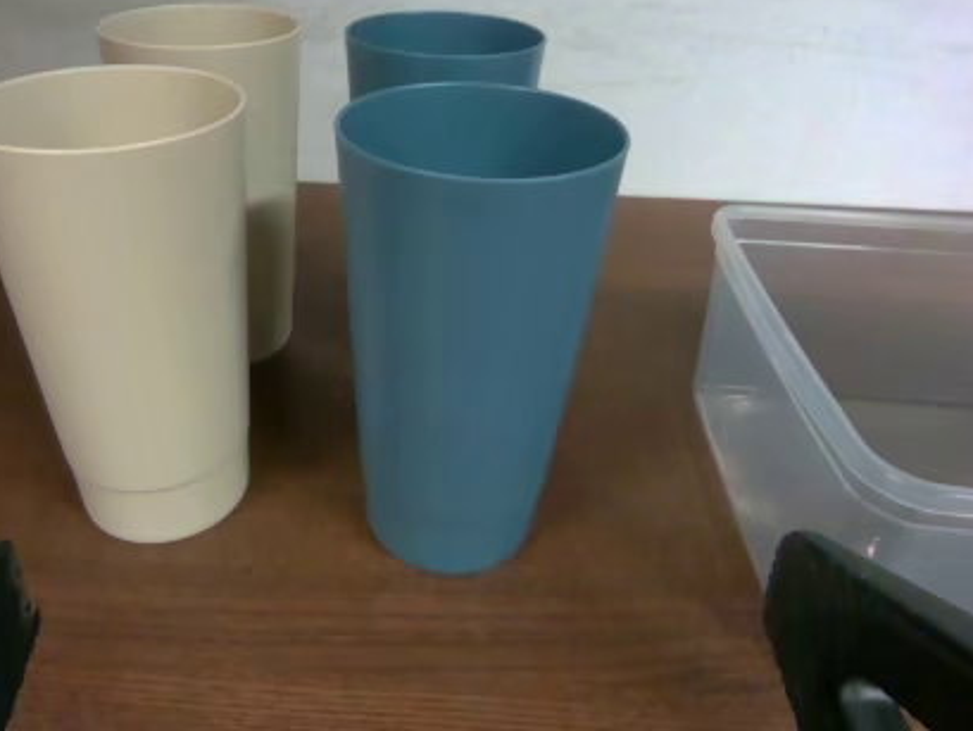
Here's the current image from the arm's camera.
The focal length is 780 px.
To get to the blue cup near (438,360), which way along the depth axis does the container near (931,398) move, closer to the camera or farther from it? closer
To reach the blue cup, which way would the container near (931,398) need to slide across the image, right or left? left
